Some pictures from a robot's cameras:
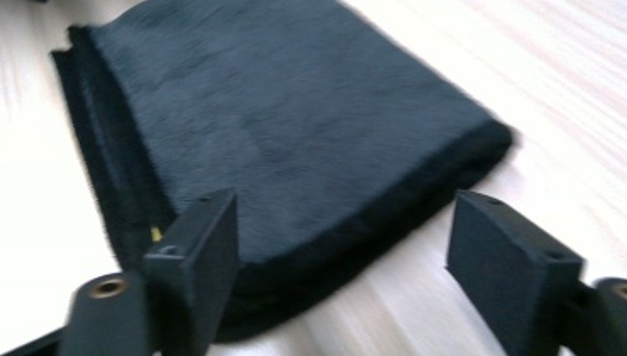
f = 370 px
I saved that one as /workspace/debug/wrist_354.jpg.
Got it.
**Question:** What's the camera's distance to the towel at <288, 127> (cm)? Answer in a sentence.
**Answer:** In camera coordinates, the towel at <288, 127> has a depth of 16.7 centimeters.

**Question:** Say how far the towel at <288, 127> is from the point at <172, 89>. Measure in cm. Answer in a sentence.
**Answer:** The distance of the towel at <288, 127> from the point at <172, 89> is about 6.7 centimeters.

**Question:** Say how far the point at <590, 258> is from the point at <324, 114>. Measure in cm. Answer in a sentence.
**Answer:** A string stretched from the point at <590, 258> to the point at <324, 114> would measure 11.9 centimeters.

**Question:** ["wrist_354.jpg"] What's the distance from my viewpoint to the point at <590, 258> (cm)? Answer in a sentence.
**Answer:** Seen from the camera, the point at <590, 258> lies at a depth of 13.7 centimeters.

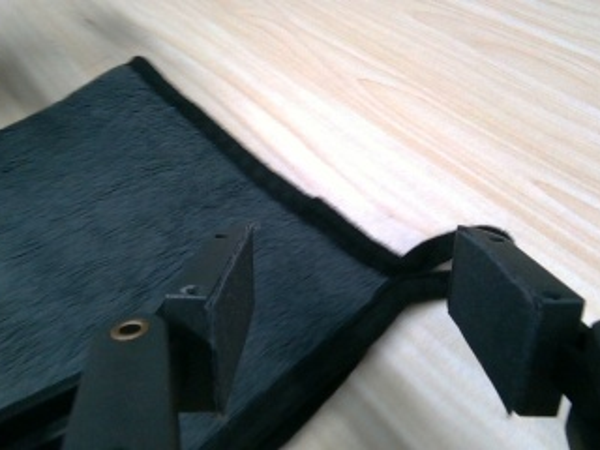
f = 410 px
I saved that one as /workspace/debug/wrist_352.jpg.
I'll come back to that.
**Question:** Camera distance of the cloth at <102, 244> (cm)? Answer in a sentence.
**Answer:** The camera sees the cloth at <102, 244> at a depth of 16.2 centimeters.

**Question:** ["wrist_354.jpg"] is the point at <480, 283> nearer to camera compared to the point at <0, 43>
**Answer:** Yes

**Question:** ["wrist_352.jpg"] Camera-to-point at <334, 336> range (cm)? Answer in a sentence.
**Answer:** The camera depth at the point at <334, 336> is 13.2 centimeters.

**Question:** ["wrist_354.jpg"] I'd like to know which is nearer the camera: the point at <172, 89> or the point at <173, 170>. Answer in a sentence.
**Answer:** Between the point at <173, 170> and the point at <172, 89>, the nearer to the camera turns out to be the point at <173, 170>.

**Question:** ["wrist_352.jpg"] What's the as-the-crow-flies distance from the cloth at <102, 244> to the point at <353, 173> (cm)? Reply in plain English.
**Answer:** Straight-line distance, the cloth at <102, 244> to the point at <353, 173>: 10.7 centimeters.

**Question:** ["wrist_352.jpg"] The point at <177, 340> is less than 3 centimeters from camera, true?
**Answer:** No

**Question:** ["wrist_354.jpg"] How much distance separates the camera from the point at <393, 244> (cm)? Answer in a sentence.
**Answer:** The estimated depth of the point at <393, 244> from the camera is 14.4 centimeters.

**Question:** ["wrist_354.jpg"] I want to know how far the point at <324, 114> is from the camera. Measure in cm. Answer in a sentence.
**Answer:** The distance between the lens and the point at <324, 114> is 17.0 centimeters.

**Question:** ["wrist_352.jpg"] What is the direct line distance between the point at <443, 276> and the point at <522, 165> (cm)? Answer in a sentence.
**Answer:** A straight line from the point at <443, 276> to the point at <522, 165> would be 7.0 centimeters long.

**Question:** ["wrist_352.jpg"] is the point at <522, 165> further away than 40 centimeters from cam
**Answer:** No

